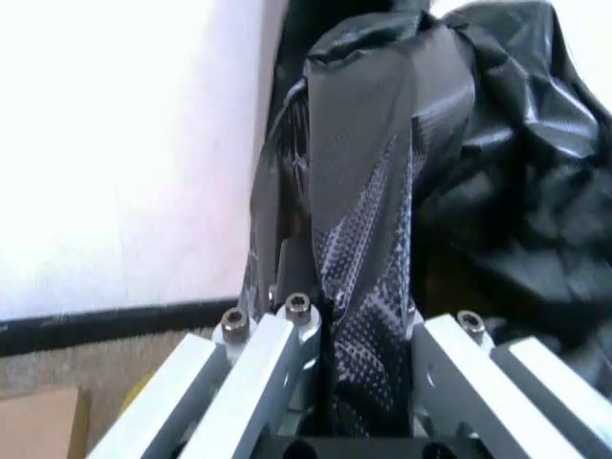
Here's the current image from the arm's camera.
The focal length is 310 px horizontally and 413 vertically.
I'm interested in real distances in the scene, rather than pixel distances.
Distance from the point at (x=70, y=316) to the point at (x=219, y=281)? Approximately 20.4 centimeters.
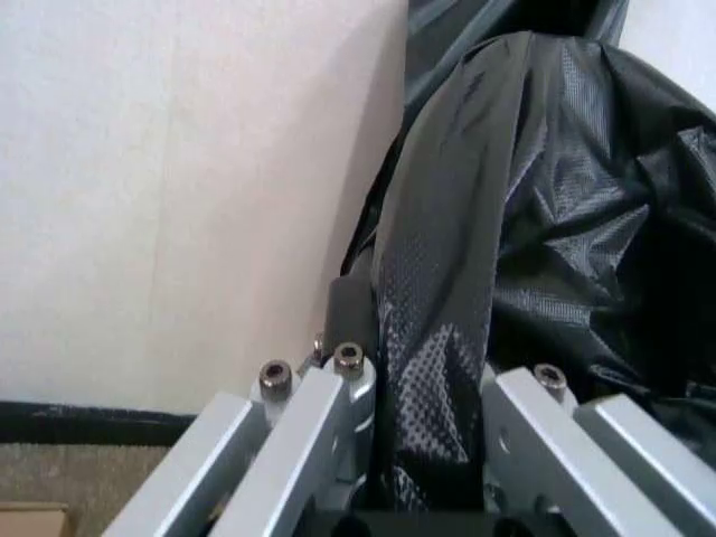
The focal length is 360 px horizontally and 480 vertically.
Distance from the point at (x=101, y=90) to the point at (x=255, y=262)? Approximately 15.9 centimeters.
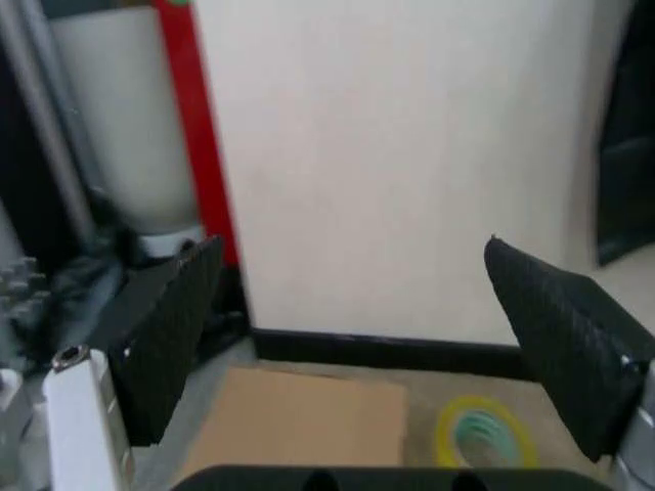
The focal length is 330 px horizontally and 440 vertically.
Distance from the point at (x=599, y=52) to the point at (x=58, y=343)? Approximately 92.9 centimeters.
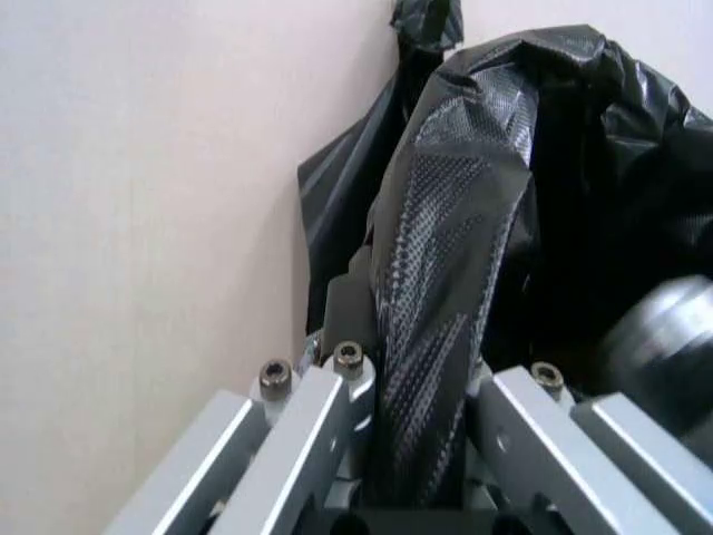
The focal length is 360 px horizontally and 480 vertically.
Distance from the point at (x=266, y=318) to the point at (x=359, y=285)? Approximately 29.1 centimeters.
